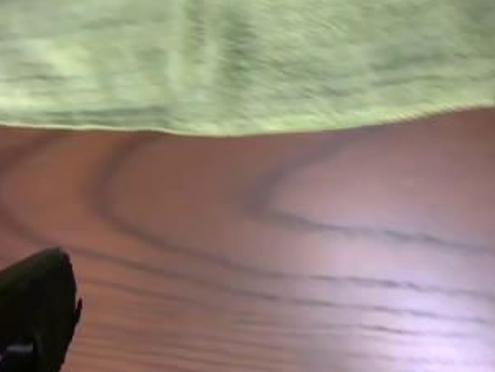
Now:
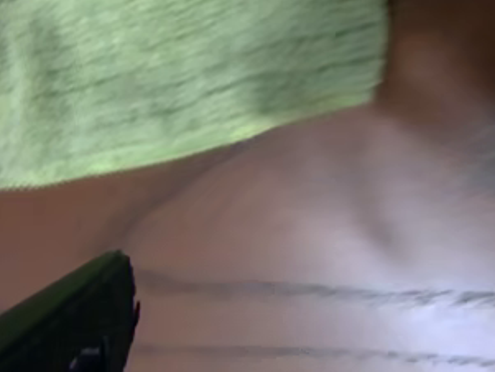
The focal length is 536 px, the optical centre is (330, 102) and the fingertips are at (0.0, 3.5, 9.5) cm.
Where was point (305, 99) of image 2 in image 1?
[456, 98]
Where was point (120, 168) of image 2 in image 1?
[292, 130]
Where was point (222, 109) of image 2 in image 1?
[384, 96]
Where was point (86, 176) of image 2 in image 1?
[262, 133]
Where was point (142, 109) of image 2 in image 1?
[313, 89]
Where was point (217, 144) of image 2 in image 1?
[377, 121]
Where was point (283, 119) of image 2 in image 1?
[438, 109]
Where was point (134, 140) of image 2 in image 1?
[304, 111]
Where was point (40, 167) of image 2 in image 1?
[222, 121]
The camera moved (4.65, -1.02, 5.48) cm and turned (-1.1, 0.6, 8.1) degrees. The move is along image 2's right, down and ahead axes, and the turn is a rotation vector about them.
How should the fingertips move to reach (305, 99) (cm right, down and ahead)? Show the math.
In image 1: (456, 98)
Lens distortion: small
Corrected for the turn = (456, 98) rotated by (1.1, -0.6, -8.1) degrees = (448, 70)
Shift in x = 448 - 305 = 143 px
Pixels from centre = 448 - 330 = 118 px
Depth = (focal length * move right - pixels from centre * move ahead) / shift = (536 * 4.65 - 118 * 5.48) / 143 = (2492.4 - 646.64) / 143 = 1845.76 / 143 = 12.9 cm
Right of the camera = (x - centre x) * depth / focal length = (305 - 330) * 12.9 / 536 = -0.6 cm
Down from the camera = (y - centre y) * depth / focal length = (99 - 102) * 12.9 / 536 = -0.1 cm
From the fingertips = (right, down, depth) - fingertips = (-0.6, -0.1, 12.9) - (0.0, 3.5, 9.5) = (-0.6, -3.6, 3.4) cm
Would the fingertips close on that exact spot? no
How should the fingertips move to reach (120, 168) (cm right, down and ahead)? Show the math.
In image 1: (292, 130)
Lens distortion: small
Corrected for the turn = (292, 130) rotated by (1.1, -0.6, -8.1) degrees = (290, 125)
Shift in x = 290 - 120 = 170 px
Pixels from centre = 290 - 330 = -40 px
Depth = (focal length * move right - pixels from centre * move ahead) / shift = (536 * 4.65 - (-40) * 5.48) / 170 = (2492.4 - (-219.2)) / 170 = 2711.6 / 170 = 16.0 cm
Right of the camera = (x - centre x) * depth / focal length = (120 - 330) * 16.0 / 536 = -6.3 cm
Down from the camera = (y - centre y) * depth / focal length = (168 - 102) * 16.0 / 536 = 2.0 cm
From the fingertips = (right, down, depth) - fingertips = (-6.3, 2.0, 16.0) - (0.0, 3.5, 9.5) = (-6.3, -1.5, 6.5) cm
Would the fingertips close on that exact spot? no
